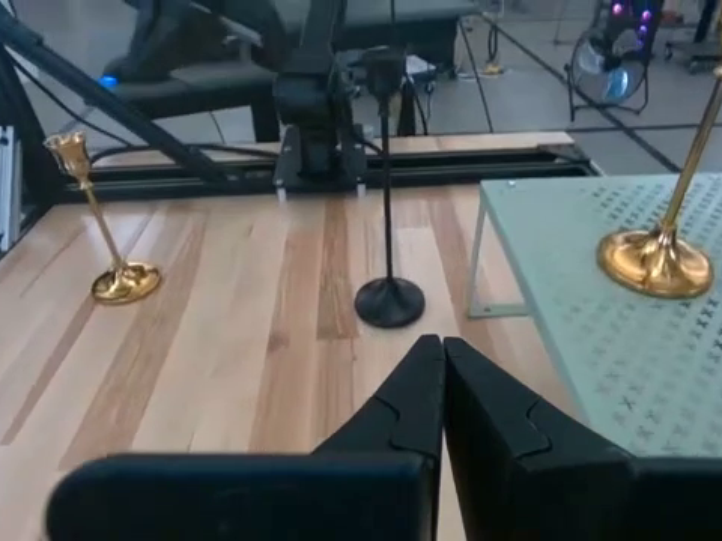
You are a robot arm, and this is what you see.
1. How far is the surface at (x=307, y=202) from where the picture was taken?
1: 30.6cm 2: 14.5cm 3: 64.8cm
3
2. Between the surface at (x=680, y=36) and the surface at (x=664, y=164), which is at greater depth?
1: the surface at (x=680, y=36) 2: the surface at (x=664, y=164)
1
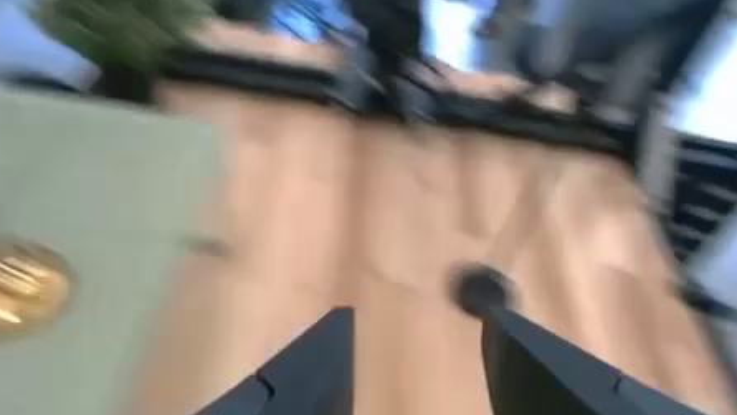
3. How far is the surface at (x=417, y=308) from where the picture was taken?
1: 31.6cm 2: 18.8cm 3: 52.9cm 4: 11.2cm
3
4. Between the surface at (x=166, y=71) and the surface at (x=476, y=405), which is at greater depth?
1: the surface at (x=166, y=71) 2: the surface at (x=476, y=405)
1
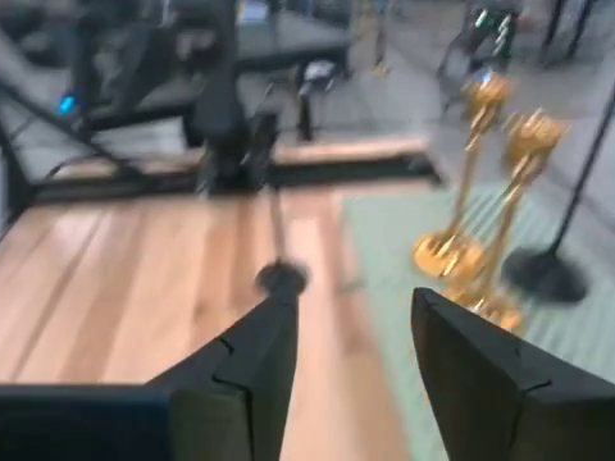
5. How far is the surface at (x=100, y=87) from where the picture was taken?
1: 35.6cm 2: 95.8cm 3: 58.4cm
1
6. Between the surface at (x=350, y=73) and the surface at (x=303, y=400), which is at greater depth?
1: the surface at (x=350, y=73) 2: the surface at (x=303, y=400)
1
